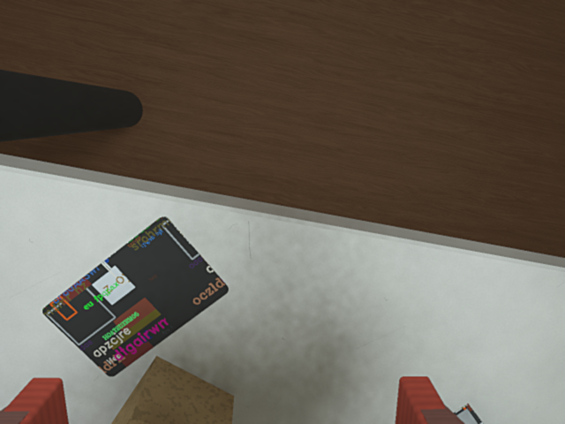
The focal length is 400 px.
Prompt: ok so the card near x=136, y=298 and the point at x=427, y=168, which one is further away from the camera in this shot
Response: The point at x=427, y=168

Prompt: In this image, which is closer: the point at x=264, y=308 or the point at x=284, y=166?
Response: The point at x=264, y=308

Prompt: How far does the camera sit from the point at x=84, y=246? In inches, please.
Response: 8.0 inches

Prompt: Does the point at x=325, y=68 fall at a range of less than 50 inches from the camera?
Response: Yes

